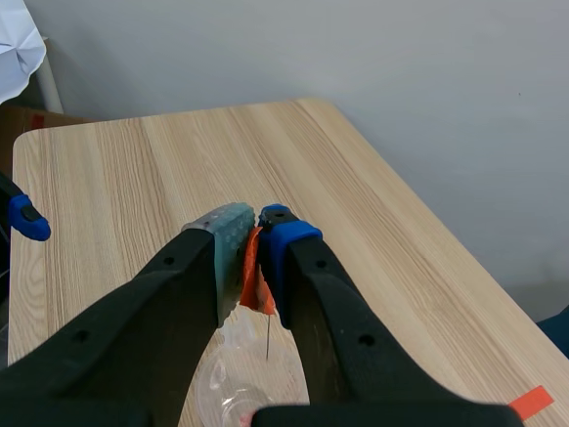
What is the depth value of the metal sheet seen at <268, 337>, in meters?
It's 0.44 meters away.
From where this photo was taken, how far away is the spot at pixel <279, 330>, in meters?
Roughly 0.45 meters from the viewpoint.
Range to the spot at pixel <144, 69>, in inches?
34 inches, roughly.
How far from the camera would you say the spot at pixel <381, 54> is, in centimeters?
The spot at pixel <381, 54> sits about 76 centimeters away.
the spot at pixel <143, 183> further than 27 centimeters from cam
Yes.
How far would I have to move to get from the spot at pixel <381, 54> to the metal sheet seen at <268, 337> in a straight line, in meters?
They're about 0.60 meters apart.
